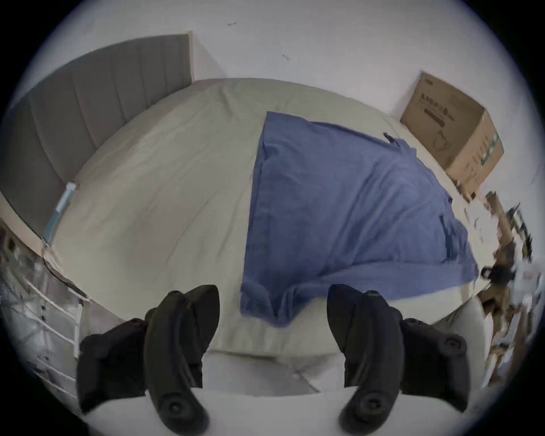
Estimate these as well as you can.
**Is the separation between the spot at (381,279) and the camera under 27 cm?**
Yes.

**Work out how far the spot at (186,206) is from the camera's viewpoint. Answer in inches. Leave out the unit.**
7.9

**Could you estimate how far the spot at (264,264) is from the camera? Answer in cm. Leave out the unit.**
17.3

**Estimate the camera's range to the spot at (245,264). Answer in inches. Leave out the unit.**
6.7

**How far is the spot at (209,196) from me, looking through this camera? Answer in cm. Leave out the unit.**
21.2

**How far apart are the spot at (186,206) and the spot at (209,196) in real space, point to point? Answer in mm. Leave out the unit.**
35

